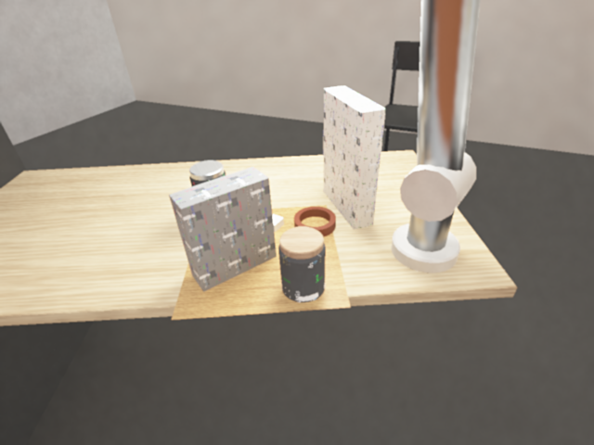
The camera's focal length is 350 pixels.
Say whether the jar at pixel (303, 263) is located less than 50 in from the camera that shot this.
yes
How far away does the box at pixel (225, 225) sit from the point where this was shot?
25.7 in
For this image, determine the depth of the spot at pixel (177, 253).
31.4 in
